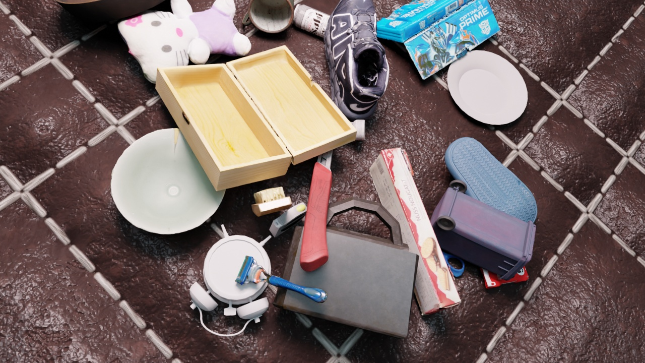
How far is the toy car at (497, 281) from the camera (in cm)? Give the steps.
Edges: (483, 278), (526, 270)
Real size across the view ≈ 7.6 cm
Size in pixels = √((526 - 483)² + (278 - 270)²) = 44 px
Focal length ≈ 460 px
Distance = focal length · real size / size in pixels = 460 · 7.6 / 44 = 79.5 cm
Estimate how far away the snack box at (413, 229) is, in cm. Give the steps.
Edges: (382, 150), (441, 309)
Real size across the view ≈ 28.3 cm
Size in pixels = √((441 - 382)² + (309 - 150)²) = 170 px
Distance = focal length · real size / size in pixels = 460 · 28.3 / 170 = 76.6 cm
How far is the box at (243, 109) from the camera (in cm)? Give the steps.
Edges: (190, 147), (318, 84)
Real size across the view ≈ 23.9 cm
Size in pixels = √((318 - 190)² + (147 - 84)²) = 143 px
Distance = focal length · real size / size in pixels = 460 · 23.9 / 143 = 76.9 cm
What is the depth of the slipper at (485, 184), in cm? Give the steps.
Edges: (449, 144), (534, 222)
Real size across the view ≈ 20.8 cm
Size in pixels = √((534 - 449)² + (222 - 144)²) = 115 px
Distance = focal length · real size / size in pixels = 460 · 20.8 / 115 = 83.2 cm
